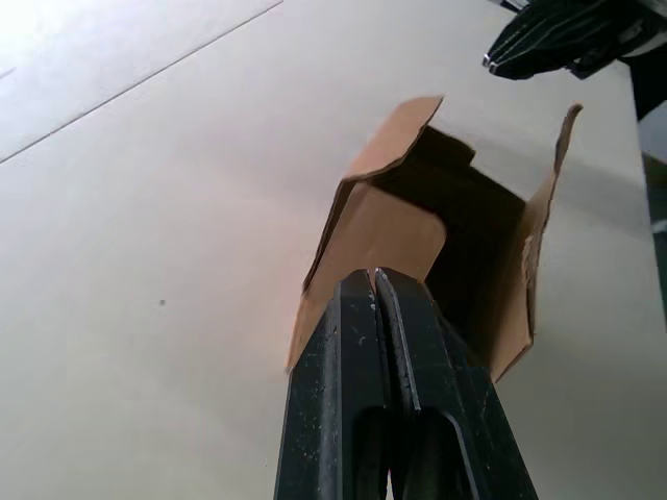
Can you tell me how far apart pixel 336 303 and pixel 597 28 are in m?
0.20

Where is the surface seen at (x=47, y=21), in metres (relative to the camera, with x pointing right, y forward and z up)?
(-0.193, 0.274, 0.153)

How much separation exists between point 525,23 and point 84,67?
10.13 inches

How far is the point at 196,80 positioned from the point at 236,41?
6.4 cm

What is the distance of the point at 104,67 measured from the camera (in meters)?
0.26

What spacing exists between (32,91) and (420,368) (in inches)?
11.02

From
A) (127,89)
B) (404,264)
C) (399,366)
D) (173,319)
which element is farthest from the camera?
(127,89)

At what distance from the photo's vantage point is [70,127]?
228mm

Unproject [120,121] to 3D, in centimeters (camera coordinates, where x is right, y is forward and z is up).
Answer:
(-12.6, 24.0, 7.5)

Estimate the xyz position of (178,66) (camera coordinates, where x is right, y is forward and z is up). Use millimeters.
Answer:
(-107, 282, 126)

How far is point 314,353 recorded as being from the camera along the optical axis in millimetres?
67

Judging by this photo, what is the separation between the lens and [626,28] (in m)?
0.20

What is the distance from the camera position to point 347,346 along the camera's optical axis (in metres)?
0.06

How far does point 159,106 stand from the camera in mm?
255

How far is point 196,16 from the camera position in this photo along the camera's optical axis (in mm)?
323

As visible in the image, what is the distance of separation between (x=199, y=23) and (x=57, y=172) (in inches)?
7.03

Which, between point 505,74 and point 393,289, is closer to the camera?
point 393,289

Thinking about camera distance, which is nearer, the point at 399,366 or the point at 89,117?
the point at 399,366

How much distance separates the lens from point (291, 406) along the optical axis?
60mm

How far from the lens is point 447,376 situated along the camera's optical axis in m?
0.06

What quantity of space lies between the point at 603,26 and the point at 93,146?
267 mm

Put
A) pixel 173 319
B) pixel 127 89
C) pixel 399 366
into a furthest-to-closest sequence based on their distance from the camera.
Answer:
1. pixel 127 89
2. pixel 173 319
3. pixel 399 366

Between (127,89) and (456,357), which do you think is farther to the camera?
(127,89)
